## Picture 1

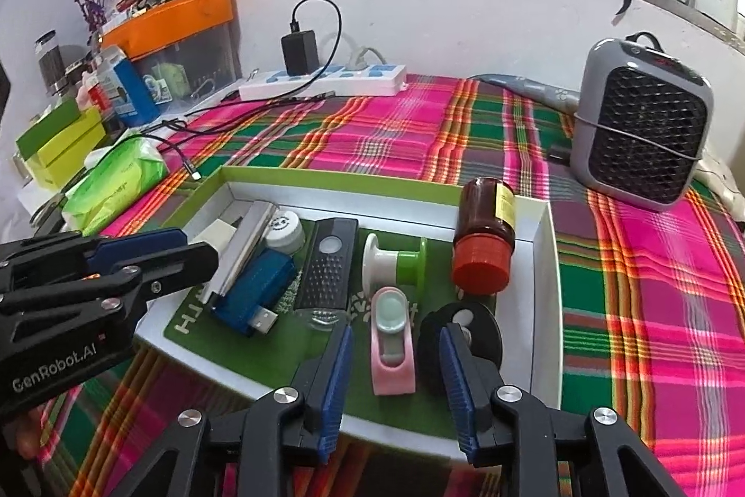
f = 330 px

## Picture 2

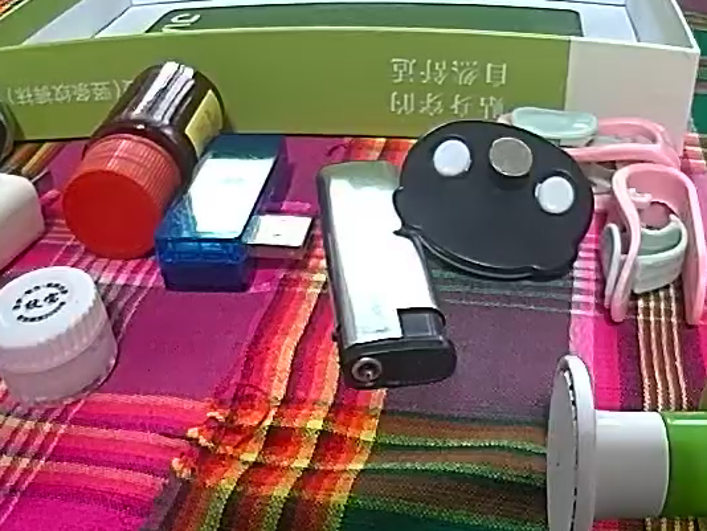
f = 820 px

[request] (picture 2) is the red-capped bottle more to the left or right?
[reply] Left.
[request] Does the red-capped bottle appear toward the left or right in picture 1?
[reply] Right.
